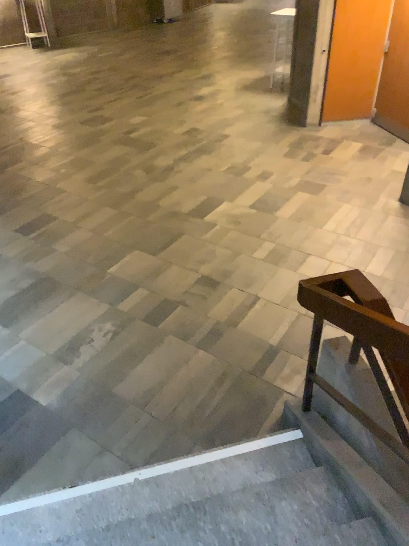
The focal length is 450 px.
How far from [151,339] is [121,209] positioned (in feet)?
6.38

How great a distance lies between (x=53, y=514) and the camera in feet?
6.98

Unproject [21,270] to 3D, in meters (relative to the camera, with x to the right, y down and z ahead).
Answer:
(-1.58, 0.03, 3.92)

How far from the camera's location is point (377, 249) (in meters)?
4.04

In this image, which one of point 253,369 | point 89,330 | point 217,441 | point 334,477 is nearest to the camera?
point 334,477

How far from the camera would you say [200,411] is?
107 inches

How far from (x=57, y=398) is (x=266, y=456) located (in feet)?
4.39

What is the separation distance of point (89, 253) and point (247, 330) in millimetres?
1691

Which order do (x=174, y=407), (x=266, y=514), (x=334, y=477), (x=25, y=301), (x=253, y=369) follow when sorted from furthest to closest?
(x=25, y=301)
(x=253, y=369)
(x=174, y=407)
(x=334, y=477)
(x=266, y=514)

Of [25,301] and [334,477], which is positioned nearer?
[334,477]

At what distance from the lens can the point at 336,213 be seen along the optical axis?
456 centimetres

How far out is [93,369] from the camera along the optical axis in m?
3.02

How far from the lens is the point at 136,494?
2176 millimetres

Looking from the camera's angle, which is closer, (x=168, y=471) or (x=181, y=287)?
(x=168, y=471)

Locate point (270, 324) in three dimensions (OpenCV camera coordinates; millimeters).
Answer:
(491, 418, 3316)

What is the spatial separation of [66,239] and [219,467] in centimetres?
276

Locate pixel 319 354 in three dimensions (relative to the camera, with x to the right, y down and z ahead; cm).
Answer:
(62, 46, 242)

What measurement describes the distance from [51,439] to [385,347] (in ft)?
6.39

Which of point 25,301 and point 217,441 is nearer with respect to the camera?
point 217,441

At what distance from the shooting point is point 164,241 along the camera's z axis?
4250 millimetres

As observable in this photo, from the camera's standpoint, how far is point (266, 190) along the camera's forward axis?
4953 millimetres

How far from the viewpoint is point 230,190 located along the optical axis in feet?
16.3

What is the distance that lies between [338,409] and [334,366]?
22 cm
